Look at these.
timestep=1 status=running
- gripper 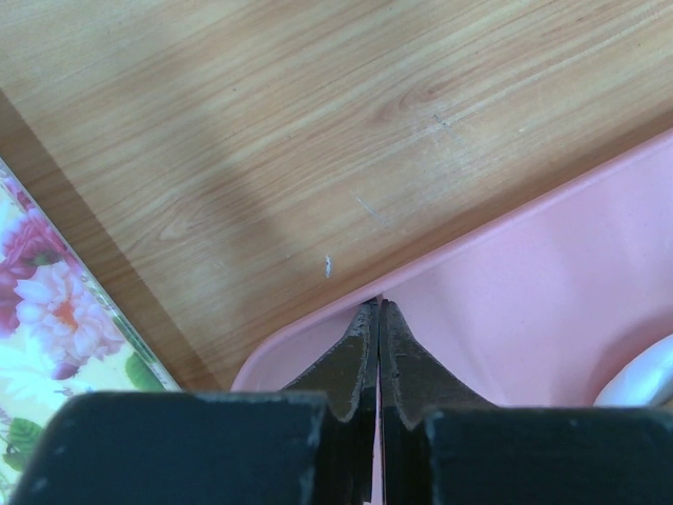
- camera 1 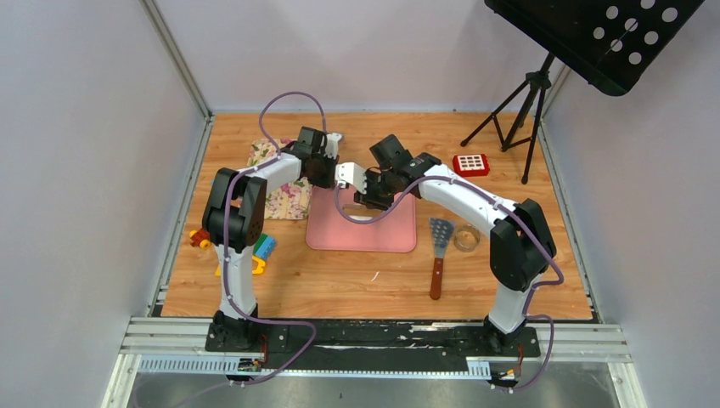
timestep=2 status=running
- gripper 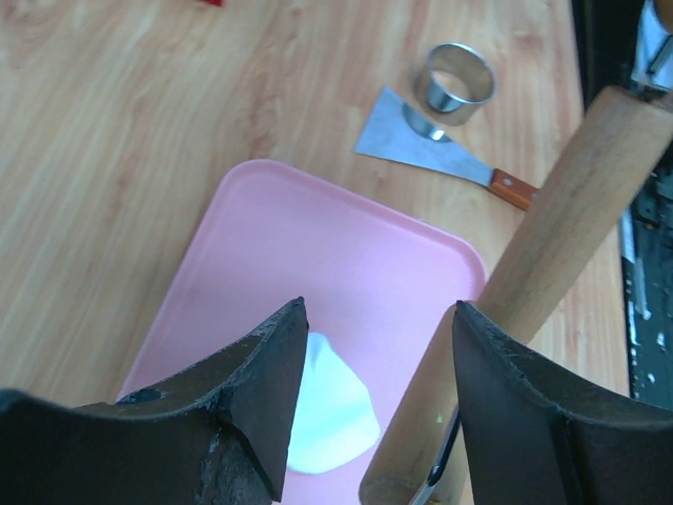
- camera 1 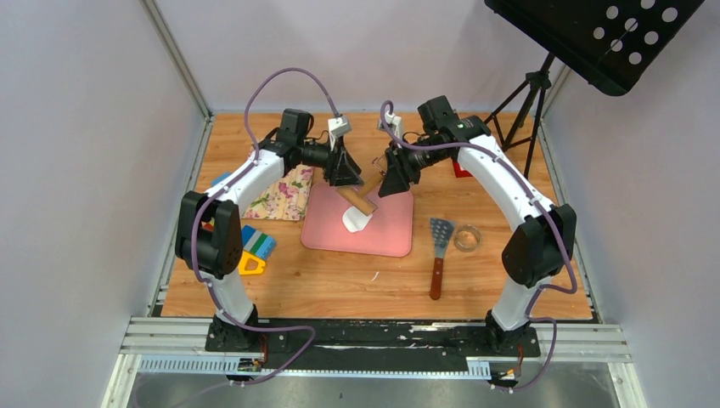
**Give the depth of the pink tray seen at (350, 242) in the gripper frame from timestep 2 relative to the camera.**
357 mm

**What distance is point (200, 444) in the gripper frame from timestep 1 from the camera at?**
33 mm

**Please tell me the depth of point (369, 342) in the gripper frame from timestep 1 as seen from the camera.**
106 mm

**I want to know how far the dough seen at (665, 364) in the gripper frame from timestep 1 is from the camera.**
154 mm

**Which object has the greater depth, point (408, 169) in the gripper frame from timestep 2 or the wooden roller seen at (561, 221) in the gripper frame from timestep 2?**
point (408, 169) in the gripper frame from timestep 2

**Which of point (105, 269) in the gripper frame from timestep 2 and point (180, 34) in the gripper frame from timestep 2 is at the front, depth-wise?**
point (105, 269) in the gripper frame from timestep 2

